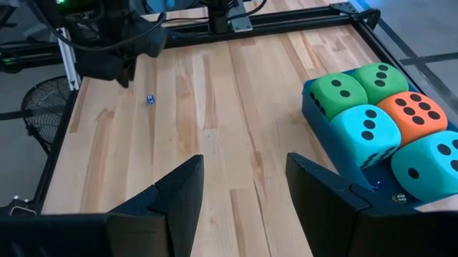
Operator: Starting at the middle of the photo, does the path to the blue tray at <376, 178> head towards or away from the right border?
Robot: Towards
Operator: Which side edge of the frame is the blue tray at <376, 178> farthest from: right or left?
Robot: Left
